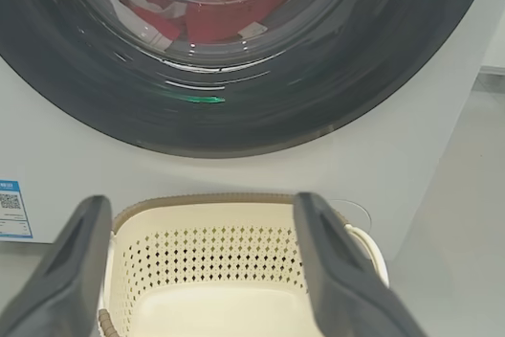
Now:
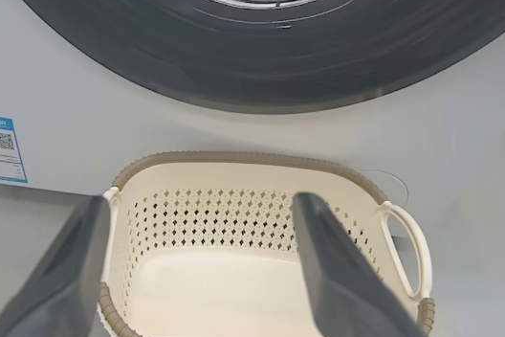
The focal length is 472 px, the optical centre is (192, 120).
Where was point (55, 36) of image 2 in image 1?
[54, 107]
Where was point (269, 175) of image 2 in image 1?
[246, 212]
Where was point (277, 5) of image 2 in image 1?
[235, 67]
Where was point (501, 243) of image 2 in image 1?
[470, 260]
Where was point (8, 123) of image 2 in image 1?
[14, 185]
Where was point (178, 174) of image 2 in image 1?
[166, 218]
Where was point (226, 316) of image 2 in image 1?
out of view
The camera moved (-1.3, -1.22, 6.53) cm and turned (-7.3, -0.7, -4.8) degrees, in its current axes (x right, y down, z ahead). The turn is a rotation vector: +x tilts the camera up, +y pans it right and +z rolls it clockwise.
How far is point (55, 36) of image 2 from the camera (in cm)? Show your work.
Match in image 1: (54, 107)
Lens distortion: small
Corrected for the turn = (54, 107) rotated by (7.3, 0.7, 4.8) degrees = (63, 35)
Parallax in x = 63 − 55 = 8 px, too small to triangulate
Depth by eye ≈ 34.3 cm
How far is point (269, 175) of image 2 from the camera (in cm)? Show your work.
Match in image 1: (246, 212)
Lens distortion: small
Corrected for the turn = (246, 212) rotated by (7.3, 0.7, 4.8) degrees = (246, 155)
Parallax in x = 246 − 269 = -23 px
Pixels from centre = 246 − 192 = 54 px
Depth = (focal length × move right − pixels from centre × move ahead) ÷ parallax = (472 × (-1.3) − 54 × 6.53) ÷ (-23) = (-613.6 − 352.62) ÷ (-23) = -966.22 ÷ (-23) = 42.0 cm
